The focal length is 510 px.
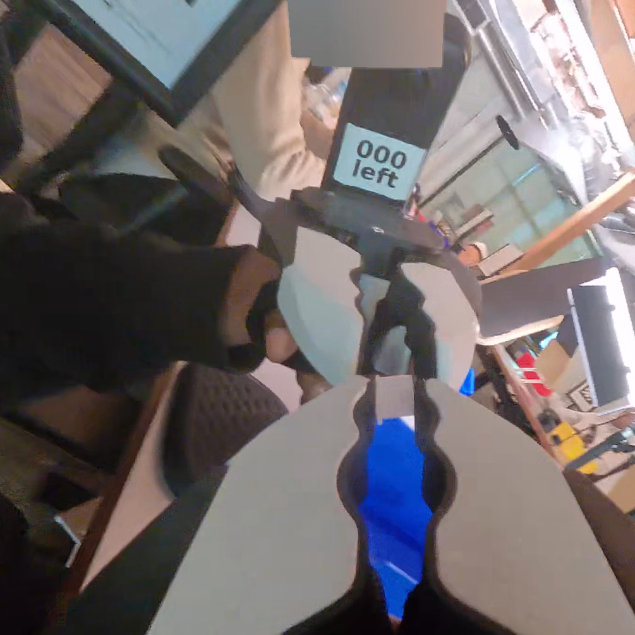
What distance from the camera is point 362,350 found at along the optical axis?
153mm

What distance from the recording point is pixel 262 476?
0.299 ft

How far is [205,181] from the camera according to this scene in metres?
1.05

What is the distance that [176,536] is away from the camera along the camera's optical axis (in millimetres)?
79

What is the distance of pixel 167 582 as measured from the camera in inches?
2.78

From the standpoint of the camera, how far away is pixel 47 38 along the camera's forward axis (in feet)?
8.82

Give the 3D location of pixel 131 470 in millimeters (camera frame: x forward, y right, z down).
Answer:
(356, -125, 110)

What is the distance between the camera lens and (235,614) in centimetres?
6.4

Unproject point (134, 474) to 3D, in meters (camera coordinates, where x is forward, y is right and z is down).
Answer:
(0.354, -0.122, 0.113)

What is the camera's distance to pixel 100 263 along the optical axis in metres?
0.35

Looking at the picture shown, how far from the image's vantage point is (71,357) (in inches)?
14.12
